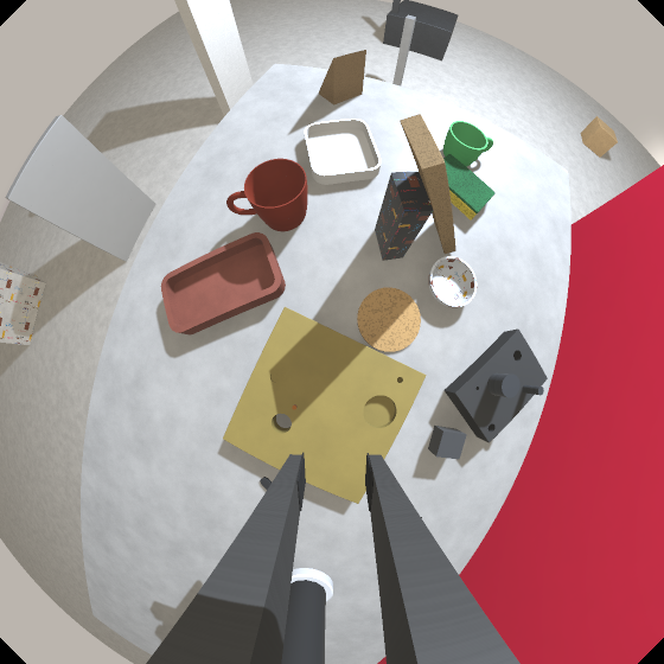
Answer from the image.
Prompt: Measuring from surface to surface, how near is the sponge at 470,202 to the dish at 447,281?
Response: approx. 9.2cm

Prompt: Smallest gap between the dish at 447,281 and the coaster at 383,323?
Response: approx. 2.7cm

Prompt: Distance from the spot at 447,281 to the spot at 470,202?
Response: approx. 13.9cm

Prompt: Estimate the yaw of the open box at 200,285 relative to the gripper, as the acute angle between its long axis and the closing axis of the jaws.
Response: approx. 21 deg

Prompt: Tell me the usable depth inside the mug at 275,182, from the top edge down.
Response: approx. 8.1cm

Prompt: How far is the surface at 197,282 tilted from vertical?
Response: approx. 90 deg

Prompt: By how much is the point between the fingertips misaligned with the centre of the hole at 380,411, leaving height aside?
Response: approx. 6.3cm

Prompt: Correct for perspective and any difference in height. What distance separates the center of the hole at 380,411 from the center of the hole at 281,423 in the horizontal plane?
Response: approx. 12.8cm

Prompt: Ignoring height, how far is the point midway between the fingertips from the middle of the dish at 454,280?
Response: approx. 22.5cm

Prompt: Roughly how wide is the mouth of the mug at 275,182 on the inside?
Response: approx. 7.9cm

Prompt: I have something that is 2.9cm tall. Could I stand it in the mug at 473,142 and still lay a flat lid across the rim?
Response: yes

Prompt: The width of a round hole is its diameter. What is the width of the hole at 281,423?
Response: approx. 2.7cm

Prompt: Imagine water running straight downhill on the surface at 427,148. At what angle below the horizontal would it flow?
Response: approx. 26 deg

